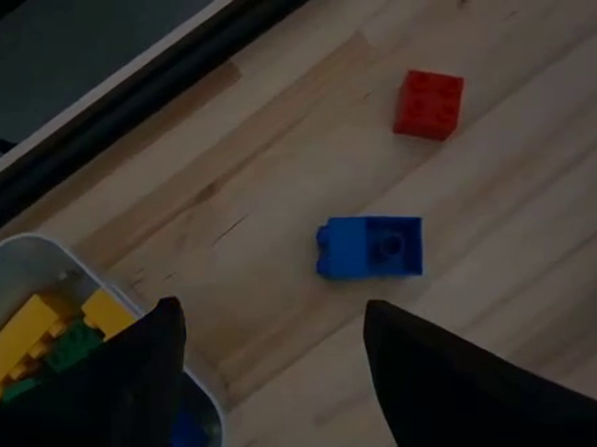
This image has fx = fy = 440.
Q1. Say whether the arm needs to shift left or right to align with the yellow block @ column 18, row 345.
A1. left

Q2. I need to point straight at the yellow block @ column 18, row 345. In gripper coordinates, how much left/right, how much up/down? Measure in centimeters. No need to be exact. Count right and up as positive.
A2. (-13, -7)

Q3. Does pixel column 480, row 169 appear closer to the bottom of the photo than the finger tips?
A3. no

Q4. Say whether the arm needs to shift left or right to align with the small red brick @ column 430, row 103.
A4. right

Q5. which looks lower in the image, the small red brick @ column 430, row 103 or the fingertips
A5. the fingertips

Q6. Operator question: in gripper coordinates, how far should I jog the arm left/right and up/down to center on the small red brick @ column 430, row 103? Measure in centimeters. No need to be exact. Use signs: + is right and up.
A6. (10, 5)

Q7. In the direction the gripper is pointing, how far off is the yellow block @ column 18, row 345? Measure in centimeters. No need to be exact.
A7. 11

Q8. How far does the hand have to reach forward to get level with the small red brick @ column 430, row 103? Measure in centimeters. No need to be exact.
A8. 17

